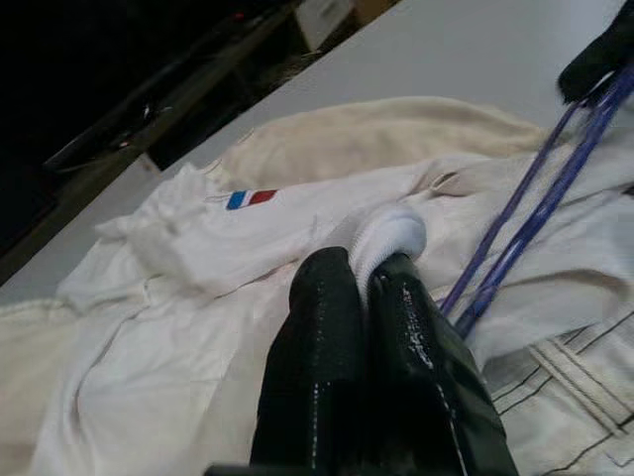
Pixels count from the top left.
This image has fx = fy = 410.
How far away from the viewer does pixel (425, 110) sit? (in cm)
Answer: 37.1
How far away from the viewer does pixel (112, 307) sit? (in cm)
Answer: 36.9
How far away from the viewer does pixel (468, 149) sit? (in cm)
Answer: 32.6
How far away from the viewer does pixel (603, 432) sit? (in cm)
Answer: 15.2
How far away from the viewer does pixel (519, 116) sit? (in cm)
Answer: 34.9
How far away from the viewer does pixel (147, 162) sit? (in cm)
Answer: 129.8
